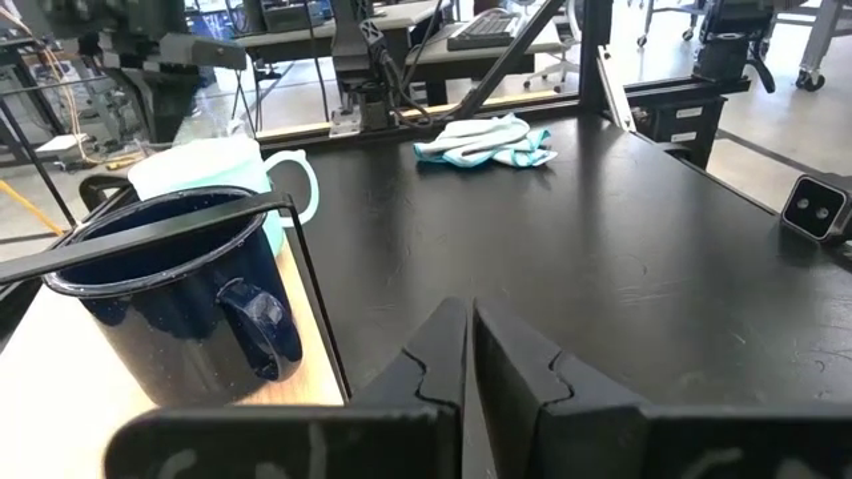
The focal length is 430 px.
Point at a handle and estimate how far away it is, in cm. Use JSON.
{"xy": [268, 333], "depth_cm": 17.3}
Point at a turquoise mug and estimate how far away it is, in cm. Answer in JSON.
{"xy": [214, 161], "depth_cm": 28.4}
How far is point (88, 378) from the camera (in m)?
0.258
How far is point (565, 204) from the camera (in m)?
0.459
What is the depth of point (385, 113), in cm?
71.6
